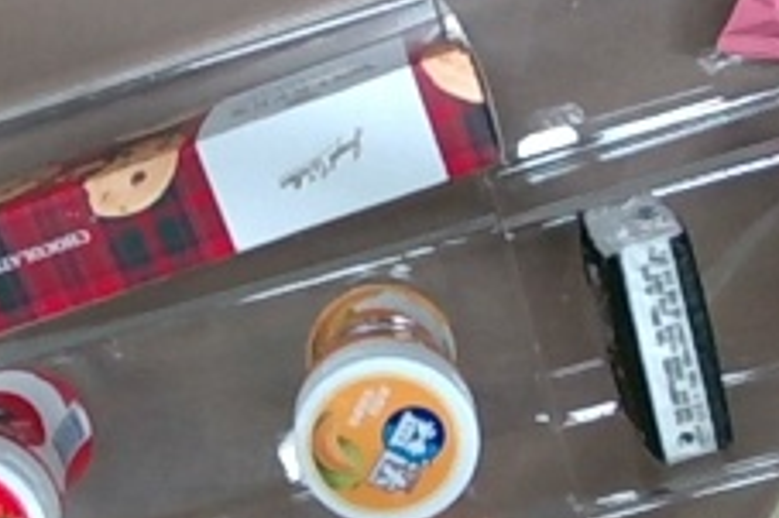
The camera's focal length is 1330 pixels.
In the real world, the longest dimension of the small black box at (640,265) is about 0.083 m.
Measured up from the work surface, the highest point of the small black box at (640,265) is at 0.142 m.
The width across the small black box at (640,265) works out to 0.031 m.
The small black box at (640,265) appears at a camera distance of 0.397 m.
